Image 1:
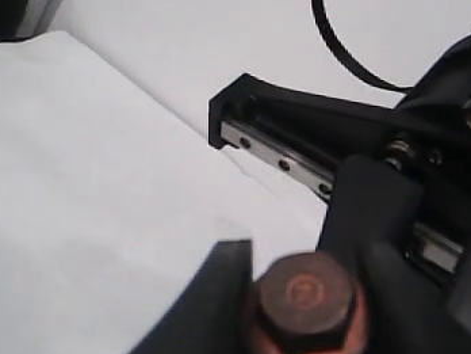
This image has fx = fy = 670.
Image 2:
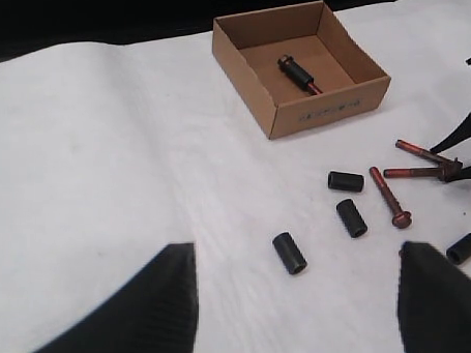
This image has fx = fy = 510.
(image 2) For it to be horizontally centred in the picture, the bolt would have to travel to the left.
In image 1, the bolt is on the right.
